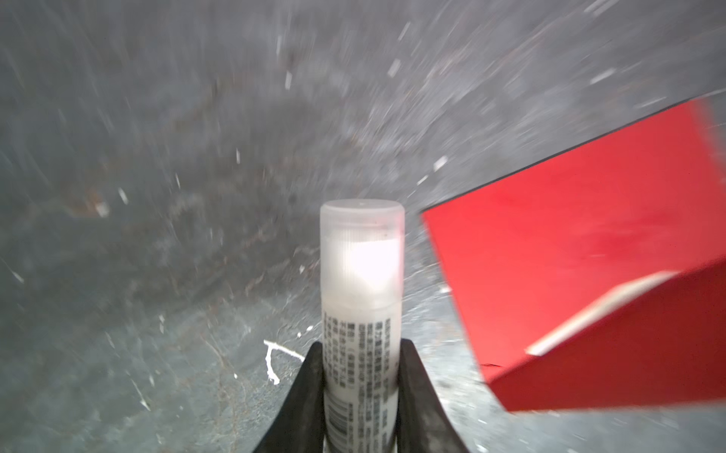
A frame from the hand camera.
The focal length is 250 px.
Input: The spot at (630, 383) and the spot at (550, 196): distance? Give it in centimeters. Reply in plain English.
Output: About 10.8 centimeters apart.
Input: Could you check if the spot at (507, 25) is closer to the camera than 10 centimeters?
Output: no
Input: Tell me the depth offset from the spot at (316, 421) to the spot at (198, 399). Give it in centimeters. Reply in plain English.
Output: Estimated 8.0 centimeters.
Input: From where this photo was taken, how far away is the spot at (550, 196)? Give it in centimeters. Reply in plain English.
Output: 17.6 centimeters from the camera.
Input: What is the Euclidean distance between the spot at (198, 399) and the spot at (316, 421)? Give it in centimeters. Reply in plain English.
Output: I get 12.7 centimeters.
